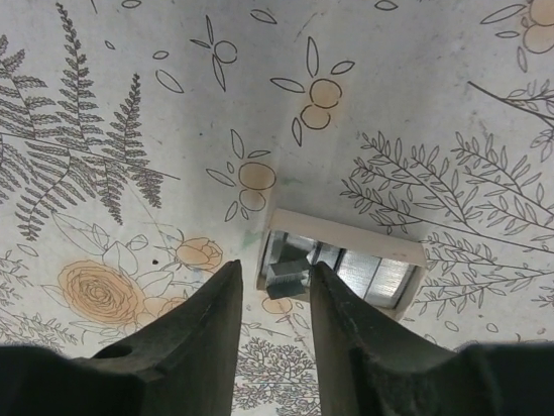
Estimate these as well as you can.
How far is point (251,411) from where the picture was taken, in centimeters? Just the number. 22.9
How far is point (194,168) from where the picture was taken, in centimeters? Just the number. 15.2
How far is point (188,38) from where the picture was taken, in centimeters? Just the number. 12.8
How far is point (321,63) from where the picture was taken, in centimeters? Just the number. 12.6
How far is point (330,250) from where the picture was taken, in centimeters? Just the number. 15.4
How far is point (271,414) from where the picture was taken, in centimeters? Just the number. 22.8
